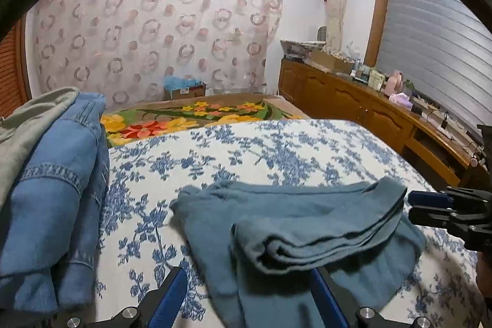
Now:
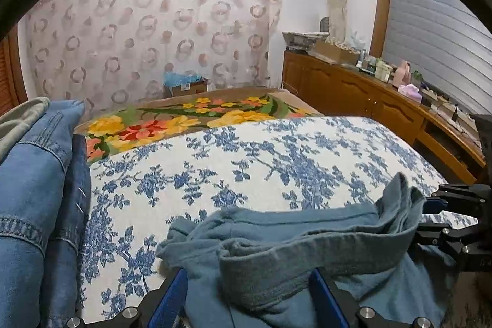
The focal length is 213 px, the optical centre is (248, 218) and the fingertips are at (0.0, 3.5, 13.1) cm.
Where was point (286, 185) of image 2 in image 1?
[270, 169]
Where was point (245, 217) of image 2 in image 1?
[238, 186]
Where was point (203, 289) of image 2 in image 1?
[204, 228]
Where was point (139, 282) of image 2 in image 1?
[152, 232]
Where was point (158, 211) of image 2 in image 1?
[169, 184]
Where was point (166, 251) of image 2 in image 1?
[176, 201]
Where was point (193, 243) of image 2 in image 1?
[198, 196]
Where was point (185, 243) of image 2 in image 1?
[192, 196]
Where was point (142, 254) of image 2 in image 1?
[155, 212]
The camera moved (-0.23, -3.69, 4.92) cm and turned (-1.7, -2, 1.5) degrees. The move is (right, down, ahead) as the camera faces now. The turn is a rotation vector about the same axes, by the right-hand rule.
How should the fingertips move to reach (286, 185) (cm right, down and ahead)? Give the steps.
Match in image 1: (270, 169)
Lens distortion: small
With the camera's turn undone = (270, 169) rotated by (1.7, 2, -1.5) degrees = (276, 161)
Disparity in y = 161 − 185 = -24 px
Pixels from centre = 161 − 218 = -57 px
Depth = (focal length × move down − pixels from centre × move ahead) / disparity = (213 × (-3.69) − (-57) × 4.92) / (-24) = (-785.97 − (-280.44)) / (-24) = -505.53 / (-24) = 21.1 cm
Right of the camera = (x − centre x) × depth / focal length = (286 − 248) × 21.1 / 213 = 3.8 cm
Down from the camera = (y − centre y) × depth / focal length = (185 − 218) × 21.1 / 213 = -3.3 cm
Offset = (right, down, depth) − fingertips = (3.8, -3.3, 21.1) − (0.0, 3.5, 13.1) = (3.8, -6.8, 8.0) cm
Between the fingers? no
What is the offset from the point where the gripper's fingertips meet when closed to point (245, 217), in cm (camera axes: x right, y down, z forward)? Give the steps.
Match in image 1: (238, 186)
Lens distortion: small
With the camera's turn undone = (238, 186) rotated by (1.7, 2, -1.5) degrees = (244, 180)
Disparity in y = 180 − 217 = -37 px
Pixels from centre = 180 − 218 = -38 px
Depth = (focal length × move down − pixels from centre × move ahead) / disparity = (213 × (-3.69) − (-38) × 4.92) / (-37) = (-785.97 − (-186.96)) / (-37) = -599.01 / (-37) = 16.2 cm
Right of the camera = (x − centre x) × depth / focal length = (245 − 248) × 16.2 / 213 = -0.2 cm
Down from the camera = (y − centre y) × depth / focal length = (217 − 218) × 16.2 / 213 = -0.1 cm
Offset = (right, down, depth) − fingertips = (-0.2, -0.1, 16.2) − (0.0, 3.5, 13.1) = (-0.2, -3.6, 3.1) cm
Between the fingers? no
